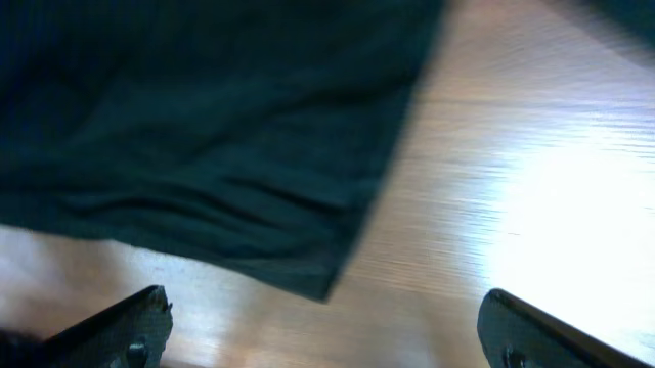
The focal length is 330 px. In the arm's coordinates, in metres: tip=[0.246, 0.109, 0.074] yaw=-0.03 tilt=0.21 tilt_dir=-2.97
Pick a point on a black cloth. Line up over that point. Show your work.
Black cloth: at (201, 113)
Going straight down, the gripper lands at: (360, 175)
Error right in the picture ≈ -0.086 m
Error up in the picture ≈ 0.027 m
Picture right, in the arm's axes = (cos(yaw), sin(yaw)) = (cos(-0.03), sin(-0.03)) = (1.000, -0.030)
Picture up, in the arm's axes = (-sin(yaw), cos(yaw)) = (0.030, 1.000)
Move = error right × picture right + error up × picture up = -0.086 × (1.000, -0.030) + 0.027 × (0.030, 1.000) = (-0.085, 0.030) m
New position = tip + move = (0.246, 0.109) + (-0.085, 0.030) = (0.161, 0.139) m
Distance to move = √((-0.085)² + 0.030²) = 0.090 m
Lined up before the move (within 0.02 m)? 0.090 ≥ 0.02, so no
